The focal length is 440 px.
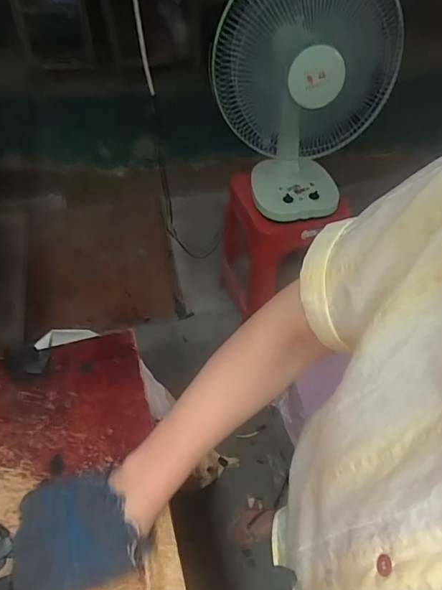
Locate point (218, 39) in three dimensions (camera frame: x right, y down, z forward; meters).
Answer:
(-0.002, -0.480, 0.872)

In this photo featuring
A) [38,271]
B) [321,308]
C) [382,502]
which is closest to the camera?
[382,502]

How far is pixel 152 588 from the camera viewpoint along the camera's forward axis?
37.6 cm

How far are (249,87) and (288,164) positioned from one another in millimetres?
239

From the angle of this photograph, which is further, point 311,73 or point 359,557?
point 311,73

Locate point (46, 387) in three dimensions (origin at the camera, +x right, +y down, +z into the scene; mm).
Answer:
(-200, 108, 523)

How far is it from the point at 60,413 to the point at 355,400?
14.17 inches

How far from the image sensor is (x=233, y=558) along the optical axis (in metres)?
1.122

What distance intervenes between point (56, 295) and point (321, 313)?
1.720 m

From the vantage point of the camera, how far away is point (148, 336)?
1559 millimetres

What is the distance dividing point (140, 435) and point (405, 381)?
340 millimetres

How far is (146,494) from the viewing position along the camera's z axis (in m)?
0.372

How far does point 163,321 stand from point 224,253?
1.143ft

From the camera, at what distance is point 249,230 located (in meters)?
1.232

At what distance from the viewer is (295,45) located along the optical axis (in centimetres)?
98.5

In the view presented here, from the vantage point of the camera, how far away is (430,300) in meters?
0.228

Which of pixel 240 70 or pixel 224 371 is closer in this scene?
pixel 224 371

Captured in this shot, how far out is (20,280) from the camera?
1813 mm

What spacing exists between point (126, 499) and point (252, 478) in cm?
97.0

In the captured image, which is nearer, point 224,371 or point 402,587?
point 402,587

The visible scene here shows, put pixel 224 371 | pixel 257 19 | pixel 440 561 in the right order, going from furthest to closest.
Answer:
pixel 257 19, pixel 224 371, pixel 440 561

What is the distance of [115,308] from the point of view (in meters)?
1.603

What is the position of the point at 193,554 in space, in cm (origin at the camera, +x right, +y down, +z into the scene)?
(-7.1, 67.1, 111.6)
